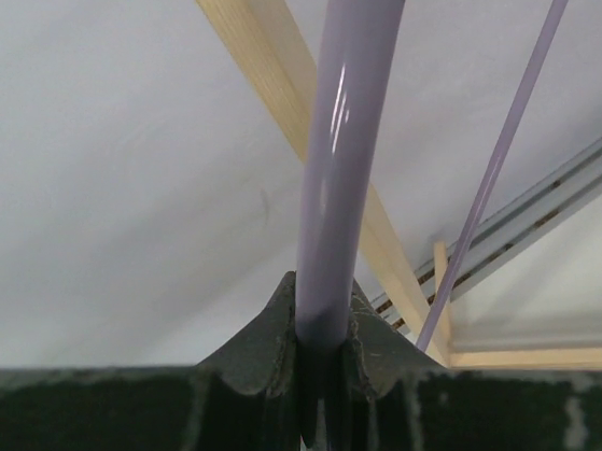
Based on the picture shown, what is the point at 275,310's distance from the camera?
0.109m

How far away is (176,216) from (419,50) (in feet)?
0.719

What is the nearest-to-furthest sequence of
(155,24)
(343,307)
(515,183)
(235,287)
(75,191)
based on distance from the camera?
(343,307) < (155,24) < (75,191) < (235,287) < (515,183)

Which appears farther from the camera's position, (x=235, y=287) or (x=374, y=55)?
(x=235, y=287)

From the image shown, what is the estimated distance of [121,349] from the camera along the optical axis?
1.428 ft

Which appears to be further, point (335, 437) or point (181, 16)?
point (181, 16)

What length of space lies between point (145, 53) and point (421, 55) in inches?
7.81

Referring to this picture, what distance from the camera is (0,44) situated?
0.225 m

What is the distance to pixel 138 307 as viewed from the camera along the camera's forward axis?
1.322 ft

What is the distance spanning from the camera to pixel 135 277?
37.7cm

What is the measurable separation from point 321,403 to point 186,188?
0.869ft

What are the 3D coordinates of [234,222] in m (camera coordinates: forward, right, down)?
(0.382, -0.054, -0.003)

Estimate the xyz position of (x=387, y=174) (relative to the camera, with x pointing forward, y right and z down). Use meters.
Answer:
(0.425, 0.080, -0.047)

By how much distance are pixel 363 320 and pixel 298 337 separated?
0.69 inches

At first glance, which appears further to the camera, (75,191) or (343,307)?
(75,191)

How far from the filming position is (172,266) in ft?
1.269

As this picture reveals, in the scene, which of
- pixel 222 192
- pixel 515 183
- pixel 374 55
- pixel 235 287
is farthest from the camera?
pixel 515 183

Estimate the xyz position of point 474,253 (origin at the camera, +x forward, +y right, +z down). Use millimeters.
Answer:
(545, 209, 34)

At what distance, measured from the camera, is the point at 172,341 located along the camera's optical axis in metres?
0.462

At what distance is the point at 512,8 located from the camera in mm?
347

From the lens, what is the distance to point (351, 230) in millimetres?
77

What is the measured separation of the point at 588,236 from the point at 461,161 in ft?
0.542
